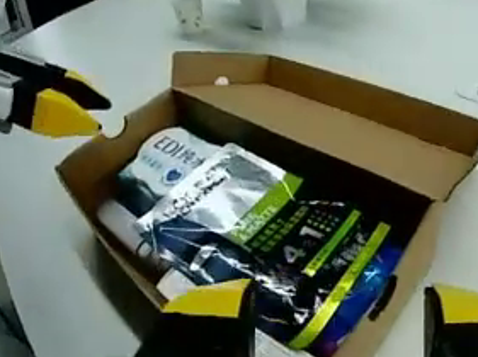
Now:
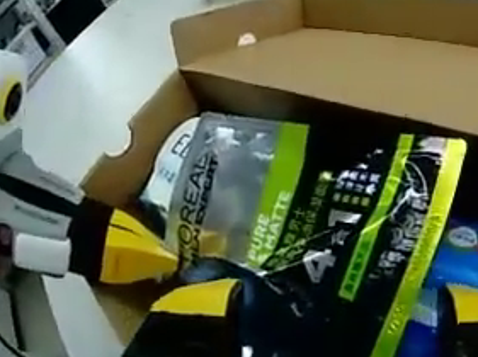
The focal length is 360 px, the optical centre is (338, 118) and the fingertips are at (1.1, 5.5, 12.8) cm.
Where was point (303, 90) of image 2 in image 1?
[259, 123]
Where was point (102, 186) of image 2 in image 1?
[97, 156]
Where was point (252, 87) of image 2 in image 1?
[222, 113]
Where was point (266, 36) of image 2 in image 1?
[236, 82]
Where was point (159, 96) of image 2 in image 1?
[152, 103]
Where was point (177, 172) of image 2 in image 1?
[160, 162]
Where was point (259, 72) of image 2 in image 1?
[234, 106]
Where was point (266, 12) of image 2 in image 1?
[240, 65]
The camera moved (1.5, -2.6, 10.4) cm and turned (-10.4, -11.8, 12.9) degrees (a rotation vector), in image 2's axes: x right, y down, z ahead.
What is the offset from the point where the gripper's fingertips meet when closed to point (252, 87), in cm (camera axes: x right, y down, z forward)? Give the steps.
In image 1: (222, 113)
Lens distortion: too large to triangulate
Depth: about 21.2 cm
Right of the camera: about -5.2 cm
Down from the camera: about -1.9 cm
Offset = (right, down, depth) - fingertips = (-5.2, -1.9, 21.2) - (1.1, 5.5, 12.8) = (-6.3, -7.4, 8.4) cm
Would closing now pinch that exact spot? no
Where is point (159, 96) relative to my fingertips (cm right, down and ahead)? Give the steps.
In image 1: (152, 103)
Lens distortion: too large to triangulate
Depth: about 25.5 cm
Right of the camera: about -14.0 cm
Down from the camera: about -1.8 cm
Offset = (right, down, depth) - fingertips = (-14.0, -1.8, 25.5) - (1.1, 5.5, 12.8) = (-15.1, -7.3, 12.7) cm
Would closing now pinch that exact spot? no
